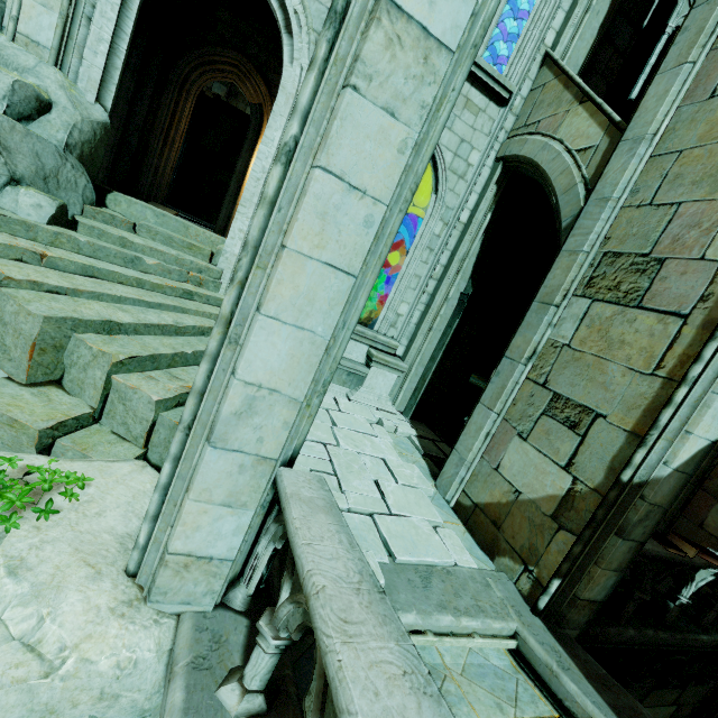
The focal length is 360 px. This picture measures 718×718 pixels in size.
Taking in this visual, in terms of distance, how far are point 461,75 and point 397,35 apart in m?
0.50

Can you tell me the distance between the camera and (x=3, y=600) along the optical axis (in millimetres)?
2145

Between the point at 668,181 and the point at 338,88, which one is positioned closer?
the point at 338,88

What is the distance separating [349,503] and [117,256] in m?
5.34

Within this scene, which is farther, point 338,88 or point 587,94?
point 587,94

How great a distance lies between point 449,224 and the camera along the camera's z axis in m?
8.55

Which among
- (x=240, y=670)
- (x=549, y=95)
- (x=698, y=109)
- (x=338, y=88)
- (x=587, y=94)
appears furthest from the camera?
(x=549, y=95)

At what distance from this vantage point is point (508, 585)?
446 cm

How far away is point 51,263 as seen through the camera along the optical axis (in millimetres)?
4902

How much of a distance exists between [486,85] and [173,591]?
10.0 meters

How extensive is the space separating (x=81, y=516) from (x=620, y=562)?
17.2ft

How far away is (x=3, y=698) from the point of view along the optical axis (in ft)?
6.08

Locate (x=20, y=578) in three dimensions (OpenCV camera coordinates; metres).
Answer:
(-2.09, 1.35, 2.22)

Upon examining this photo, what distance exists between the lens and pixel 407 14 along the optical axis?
70.0 inches

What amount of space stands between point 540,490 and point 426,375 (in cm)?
441

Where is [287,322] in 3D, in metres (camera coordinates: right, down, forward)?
(-0.42, -0.21, 2.10)

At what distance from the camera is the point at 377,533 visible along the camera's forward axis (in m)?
4.25

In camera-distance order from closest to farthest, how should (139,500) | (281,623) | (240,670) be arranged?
1. (281,623)
2. (240,670)
3. (139,500)

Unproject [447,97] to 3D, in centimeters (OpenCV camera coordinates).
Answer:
(51, -152, 208)

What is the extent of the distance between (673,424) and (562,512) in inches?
60.2

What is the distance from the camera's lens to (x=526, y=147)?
7.28 metres

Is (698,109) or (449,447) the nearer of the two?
(698,109)

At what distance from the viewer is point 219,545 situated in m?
2.46
